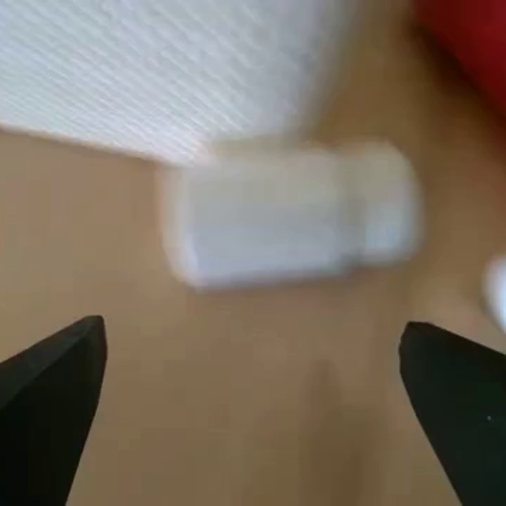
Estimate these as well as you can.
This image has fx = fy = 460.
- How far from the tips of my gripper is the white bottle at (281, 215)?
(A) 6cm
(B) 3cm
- A
